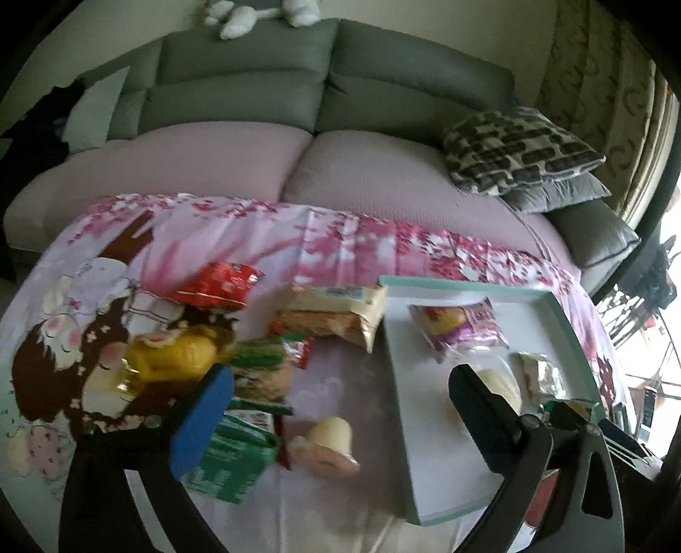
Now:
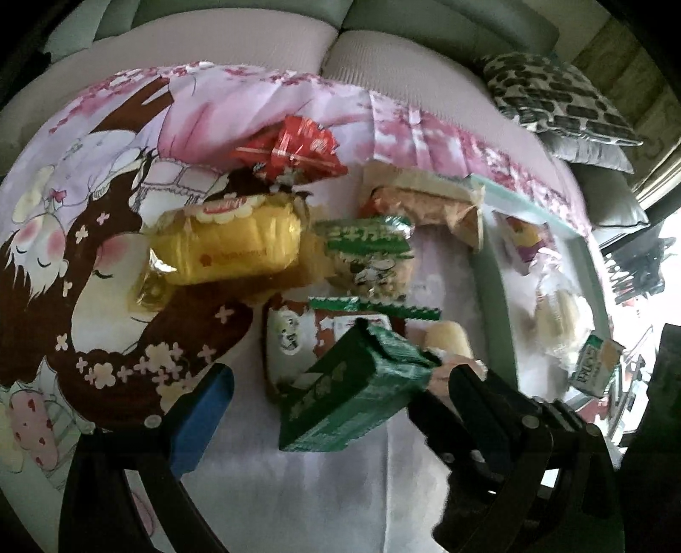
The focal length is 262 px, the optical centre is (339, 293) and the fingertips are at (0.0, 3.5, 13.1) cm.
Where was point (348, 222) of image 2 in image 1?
[253, 342]
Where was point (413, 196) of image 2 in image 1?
[303, 315]
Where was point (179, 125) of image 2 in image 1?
[155, 262]
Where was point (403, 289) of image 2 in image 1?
[279, 393]
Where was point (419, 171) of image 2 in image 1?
[312, 291]
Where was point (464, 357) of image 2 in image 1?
[324, 448]
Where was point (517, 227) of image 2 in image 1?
[433, 316]
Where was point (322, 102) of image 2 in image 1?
[261, 233]
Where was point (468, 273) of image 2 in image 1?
[376, 371]
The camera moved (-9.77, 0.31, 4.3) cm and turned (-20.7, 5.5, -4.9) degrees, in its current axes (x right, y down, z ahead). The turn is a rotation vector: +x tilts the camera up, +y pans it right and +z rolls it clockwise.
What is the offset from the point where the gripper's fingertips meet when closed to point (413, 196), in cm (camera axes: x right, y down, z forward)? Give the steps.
In image 1: (303, 315)
Lens distortion: small
With the camera's turn undone = (303, 315) rotated by (20.7, -5.5, 4.9) degrees = (277, 213)
Disparity in x = 277 - 413 = -136 px
Pixels from centre = 277 - 339 = -62 px
Depth = (focal length × move right - pixels from centre × move ahead) / disparity = (262 × (-9.77) - (-62) × 4.3) / (-136) = (-2559.74 - (-266.6)) / (-136) = -2293.14 / (-136) = 16.9 cm
Right of the camera ≈ 5.1 cm
Down from the camera ≈ -6.7 cm
Offset = (right, down, depth) - fingertips = (5.1, -6.7, 16.9) - (0.0, 3.5, 13.1) = (5.1, -10.2, 3.8) cm
Between the fingers? no
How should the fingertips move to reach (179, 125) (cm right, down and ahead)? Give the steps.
In image 1: (155, 262)
Lens distortion: too large to triangulate
Depth ≈ 15.8 cm
Right of the camera ≈ -13.6 cm
Down from the camera ≈ -14.3 cm
Offset = (right, down, depth) - fingertips = (-13.6, -14.3, 15.8) - (0.0, 3.5, 13.1) = (-13.6, -17.8, 2.7) cm
Between the fingers? no
